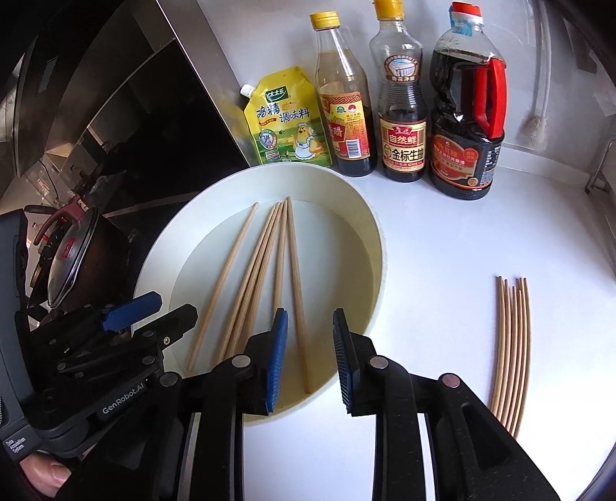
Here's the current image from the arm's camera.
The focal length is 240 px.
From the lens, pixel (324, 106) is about 9.9 inches away.
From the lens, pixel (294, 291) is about 9.3 inches away.
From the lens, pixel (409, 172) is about 11.4 inches away.
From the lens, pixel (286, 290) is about 9.6 inches away.
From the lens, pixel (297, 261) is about 10.1 inches away.
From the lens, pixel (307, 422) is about 7.4 inches away.
